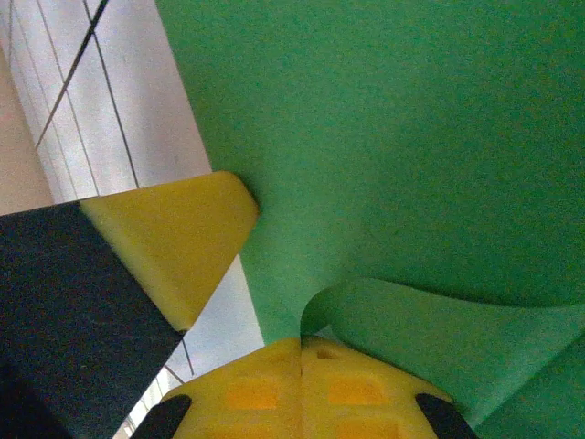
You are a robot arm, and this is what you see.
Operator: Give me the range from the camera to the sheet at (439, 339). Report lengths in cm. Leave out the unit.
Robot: 6.2
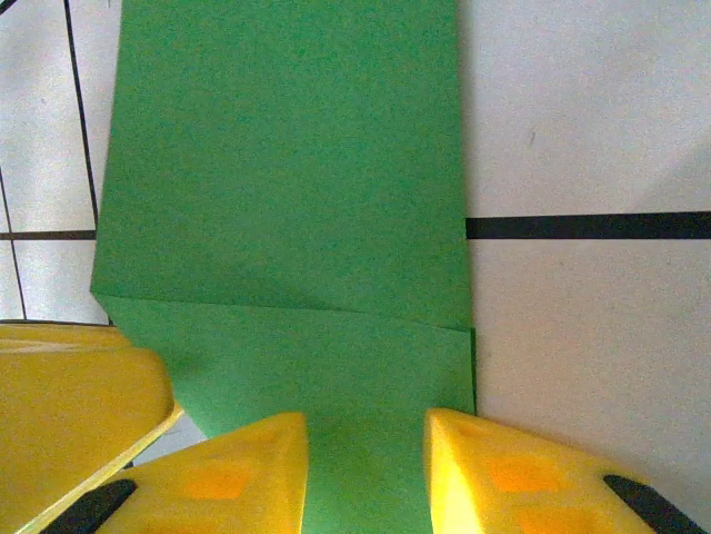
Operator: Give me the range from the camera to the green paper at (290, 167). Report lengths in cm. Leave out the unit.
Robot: 10.5
